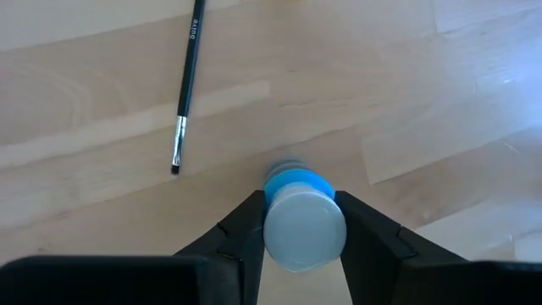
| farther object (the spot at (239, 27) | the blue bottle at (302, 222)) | spot at (239, 27) |
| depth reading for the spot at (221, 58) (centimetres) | 16.7 |
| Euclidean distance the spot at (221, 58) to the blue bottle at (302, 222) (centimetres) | 12.0 |
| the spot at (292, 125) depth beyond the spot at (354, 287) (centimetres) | 10.0 |
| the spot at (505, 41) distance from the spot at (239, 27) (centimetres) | 20.6 |
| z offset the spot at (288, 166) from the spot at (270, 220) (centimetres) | 9.7 |
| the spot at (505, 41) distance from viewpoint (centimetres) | 21.1 |
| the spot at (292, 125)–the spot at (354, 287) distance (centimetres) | 11.7 |
